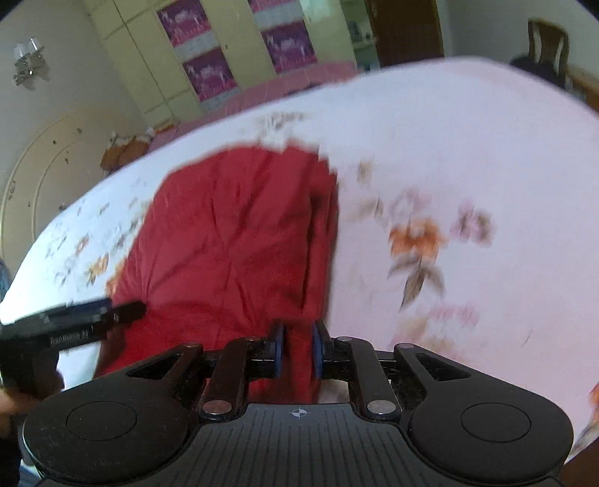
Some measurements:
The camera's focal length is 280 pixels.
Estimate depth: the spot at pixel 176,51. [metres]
1.723 m

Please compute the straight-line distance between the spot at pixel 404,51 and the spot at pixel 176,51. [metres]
2.207 m

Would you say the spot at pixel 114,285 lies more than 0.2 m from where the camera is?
yes

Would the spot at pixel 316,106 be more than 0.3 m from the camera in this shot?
yes

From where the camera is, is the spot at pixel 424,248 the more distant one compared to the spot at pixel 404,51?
no

